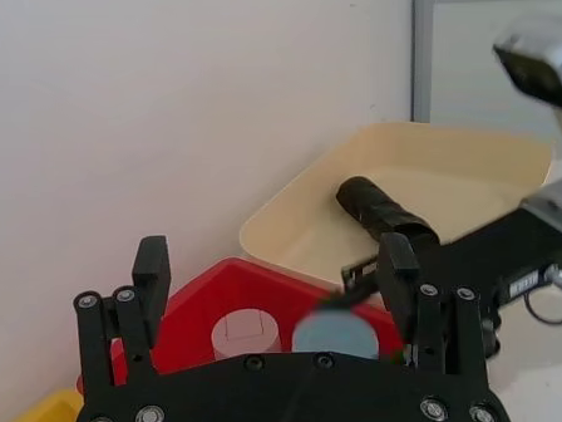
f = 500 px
Q1. How much depth separates the point at (235,330) from the point at (172,187)?
A1. 5.2 inches.

